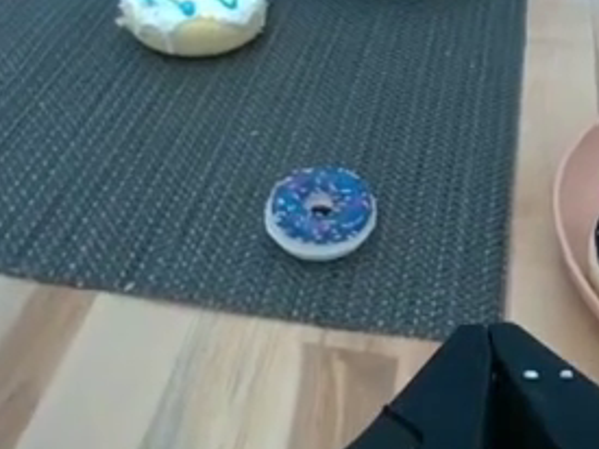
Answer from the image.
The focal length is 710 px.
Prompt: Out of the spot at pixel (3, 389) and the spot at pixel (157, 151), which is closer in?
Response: The spot at pixel (3, 389).

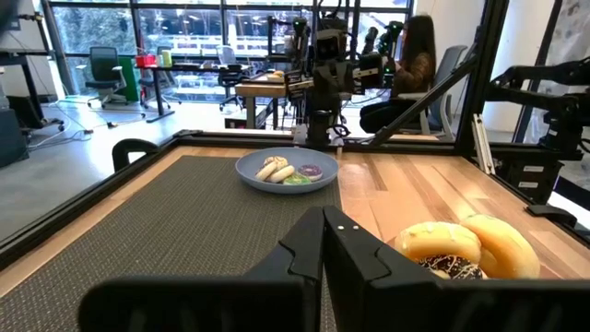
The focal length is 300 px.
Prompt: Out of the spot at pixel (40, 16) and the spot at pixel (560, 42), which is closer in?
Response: The spot at pixel (560, 42).

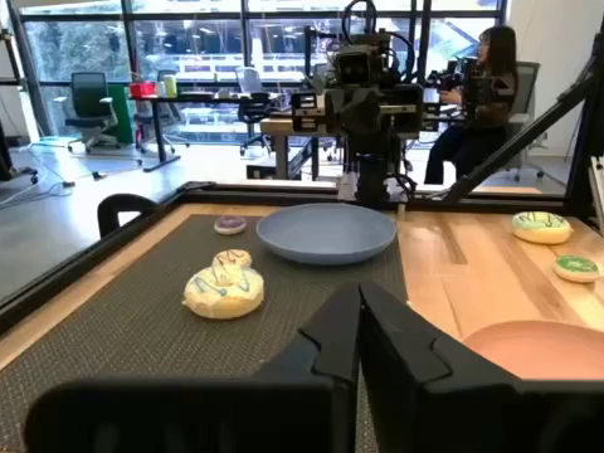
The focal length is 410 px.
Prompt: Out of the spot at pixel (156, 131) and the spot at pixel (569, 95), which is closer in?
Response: The spot at pixel (569, 95).

